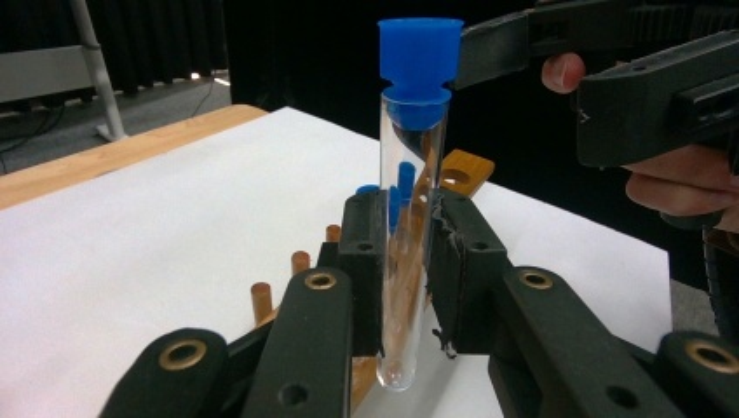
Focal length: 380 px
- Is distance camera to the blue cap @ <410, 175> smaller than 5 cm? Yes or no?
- No
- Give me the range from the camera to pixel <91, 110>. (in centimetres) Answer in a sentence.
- Pixel <91, 110> sits about 184.3 cm away.
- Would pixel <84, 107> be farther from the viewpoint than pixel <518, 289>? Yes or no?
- Yes
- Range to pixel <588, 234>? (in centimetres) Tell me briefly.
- About 38.6 cm from the camera.
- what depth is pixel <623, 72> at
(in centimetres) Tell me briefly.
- Approximately 8.6 cm.
